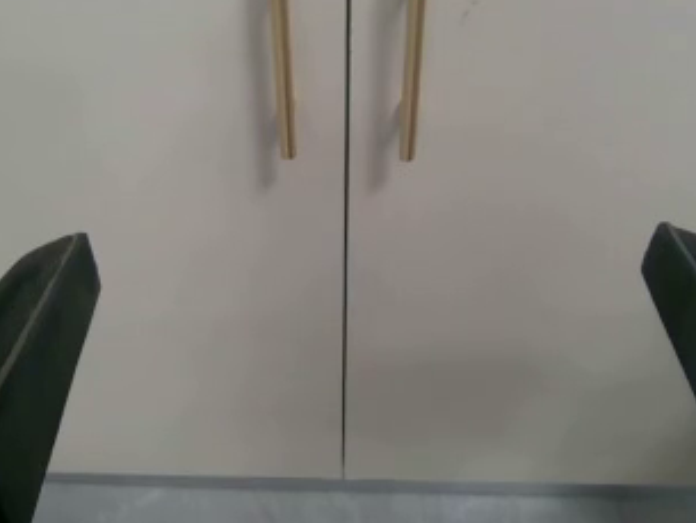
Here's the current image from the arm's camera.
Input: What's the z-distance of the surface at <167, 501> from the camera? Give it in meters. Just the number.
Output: 0.876
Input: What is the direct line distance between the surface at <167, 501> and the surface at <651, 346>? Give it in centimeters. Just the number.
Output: 57.0
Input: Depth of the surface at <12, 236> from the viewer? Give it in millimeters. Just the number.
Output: 568
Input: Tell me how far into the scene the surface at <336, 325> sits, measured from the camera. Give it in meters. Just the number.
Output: 0.646
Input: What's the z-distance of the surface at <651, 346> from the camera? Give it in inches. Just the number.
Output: 26.4
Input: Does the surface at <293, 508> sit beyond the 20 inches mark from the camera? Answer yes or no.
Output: Yes.
